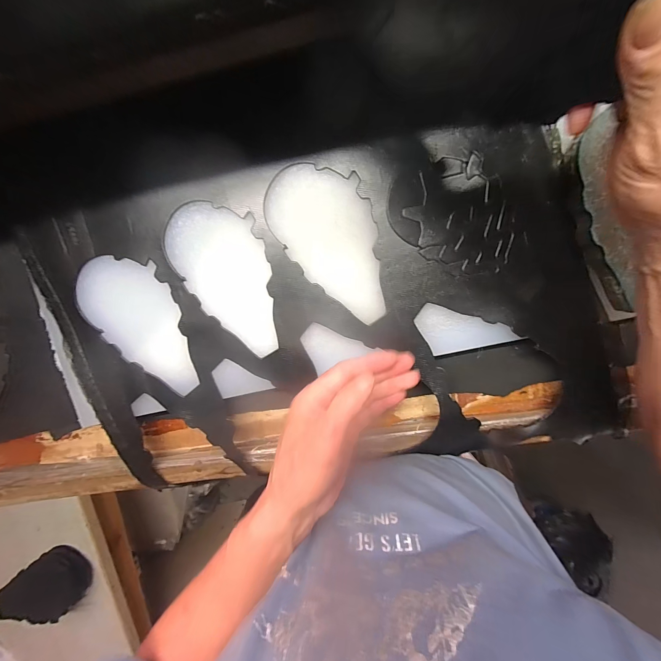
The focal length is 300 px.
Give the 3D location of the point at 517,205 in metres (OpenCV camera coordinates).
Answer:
(0.182, -0.122, 0.294)

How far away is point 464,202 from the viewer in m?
0.300

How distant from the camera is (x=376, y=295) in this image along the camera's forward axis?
0.316m

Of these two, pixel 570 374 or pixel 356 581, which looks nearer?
pixel 356 581

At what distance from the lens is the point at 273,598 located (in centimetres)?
21.5

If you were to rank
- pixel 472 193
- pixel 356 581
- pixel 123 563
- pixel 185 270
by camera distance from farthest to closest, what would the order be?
pixel 123 563 → pixel 185 270 → pixel 472 193 → pixel 356 581

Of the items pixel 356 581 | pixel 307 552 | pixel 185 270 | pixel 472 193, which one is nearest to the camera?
pixel 356 581

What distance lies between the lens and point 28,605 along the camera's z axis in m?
0.619

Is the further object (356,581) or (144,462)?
(144,462)

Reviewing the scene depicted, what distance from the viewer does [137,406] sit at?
13.69 inches

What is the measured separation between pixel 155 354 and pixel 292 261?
0.188 meters

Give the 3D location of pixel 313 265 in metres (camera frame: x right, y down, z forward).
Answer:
(-0.017, -0.068, 0.316)

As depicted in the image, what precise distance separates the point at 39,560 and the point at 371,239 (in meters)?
0.932

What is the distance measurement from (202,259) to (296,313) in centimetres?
11.7

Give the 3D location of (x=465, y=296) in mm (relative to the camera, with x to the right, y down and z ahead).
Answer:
(139, -35, 310)

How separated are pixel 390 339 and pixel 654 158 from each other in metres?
0.217

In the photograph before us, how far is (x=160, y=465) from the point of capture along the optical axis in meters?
0.371

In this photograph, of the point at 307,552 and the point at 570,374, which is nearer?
the point at 307,552

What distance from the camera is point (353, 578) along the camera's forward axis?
0.219 metres

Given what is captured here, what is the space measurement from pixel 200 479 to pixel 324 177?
0.378 m

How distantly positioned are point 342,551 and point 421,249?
283mm

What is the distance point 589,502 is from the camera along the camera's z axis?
1062 mm

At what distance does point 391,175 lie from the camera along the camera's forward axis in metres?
0.301
